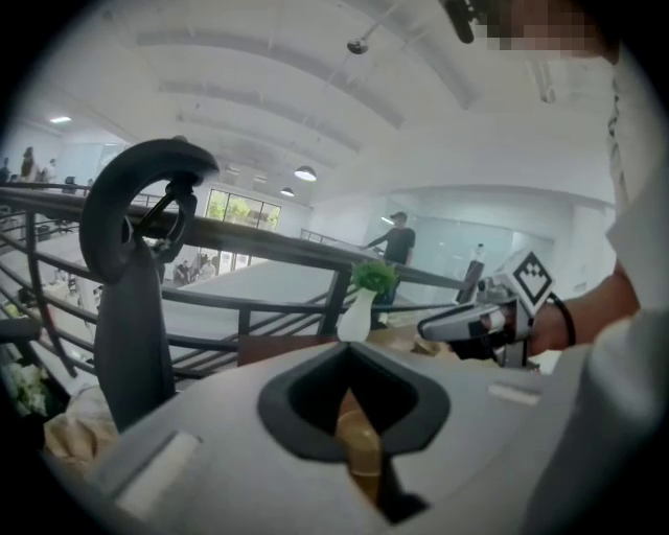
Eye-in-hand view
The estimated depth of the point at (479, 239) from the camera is 2.96 m.
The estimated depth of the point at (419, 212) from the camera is 4.40 m.
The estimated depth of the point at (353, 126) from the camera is 3.13 m.
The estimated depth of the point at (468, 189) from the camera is 1.65 m.
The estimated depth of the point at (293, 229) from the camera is 6.78 m.
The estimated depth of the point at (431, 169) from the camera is 2.03 m.
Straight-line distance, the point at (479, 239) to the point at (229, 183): 8.35 m.
